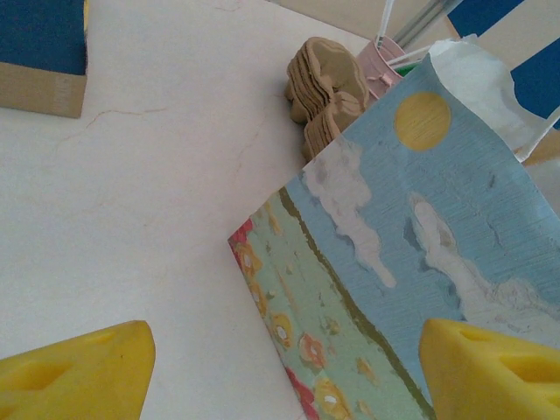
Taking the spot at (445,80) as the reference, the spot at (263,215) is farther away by fourteen centimetres.
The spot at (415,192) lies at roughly nineteen centimetres from the camera.
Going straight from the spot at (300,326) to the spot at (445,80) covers twenty-two centimetres.
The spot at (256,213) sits thirty-one centimetres from the camera.
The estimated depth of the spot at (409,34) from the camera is eighty-seven centimetres.
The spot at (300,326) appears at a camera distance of thirty centimetres.
